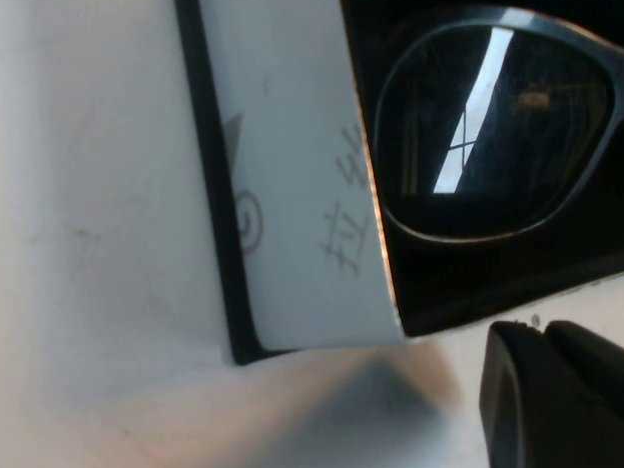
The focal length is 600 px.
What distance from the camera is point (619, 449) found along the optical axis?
6.7cm

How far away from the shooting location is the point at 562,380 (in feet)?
0.28

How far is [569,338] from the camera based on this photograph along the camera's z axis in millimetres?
102

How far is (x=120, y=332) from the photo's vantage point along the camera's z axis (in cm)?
11.5

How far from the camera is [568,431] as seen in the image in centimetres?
7.1

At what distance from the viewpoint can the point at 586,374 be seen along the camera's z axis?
0.09 m

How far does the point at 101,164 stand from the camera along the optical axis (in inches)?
4.64

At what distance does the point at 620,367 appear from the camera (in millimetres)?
91
